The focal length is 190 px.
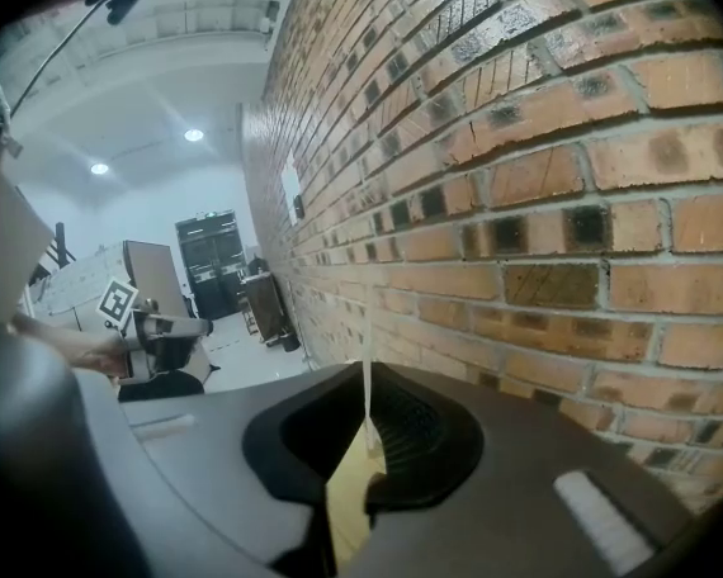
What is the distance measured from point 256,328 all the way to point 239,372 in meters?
1.389

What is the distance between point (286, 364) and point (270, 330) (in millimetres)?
628

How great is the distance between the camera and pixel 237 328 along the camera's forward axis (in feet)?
12.433

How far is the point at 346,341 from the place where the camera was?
0.821m

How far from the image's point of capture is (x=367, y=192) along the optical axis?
37.6cm

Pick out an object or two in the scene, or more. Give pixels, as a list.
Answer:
- card (365, 389)

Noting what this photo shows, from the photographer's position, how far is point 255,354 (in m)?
2.635

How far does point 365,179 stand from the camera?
0.365 meters

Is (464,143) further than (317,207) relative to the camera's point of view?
No

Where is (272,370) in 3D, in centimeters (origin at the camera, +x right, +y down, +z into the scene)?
(-109.0, 101.3, 217.9)

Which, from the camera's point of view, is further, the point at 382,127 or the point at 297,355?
the point at 297,355

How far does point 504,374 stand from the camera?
0.804 ft

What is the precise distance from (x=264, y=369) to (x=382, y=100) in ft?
8.855

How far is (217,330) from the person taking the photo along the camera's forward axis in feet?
12.794

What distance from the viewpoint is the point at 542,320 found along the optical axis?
0.179 metres

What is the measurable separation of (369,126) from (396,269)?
0.295 m

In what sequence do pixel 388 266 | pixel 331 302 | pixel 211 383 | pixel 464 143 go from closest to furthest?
pixel 464 143 → pixel 388 266 → pixel 331 302 → pixel 211 383

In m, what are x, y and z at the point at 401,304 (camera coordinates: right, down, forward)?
(0.087, 0.035, 0.413)
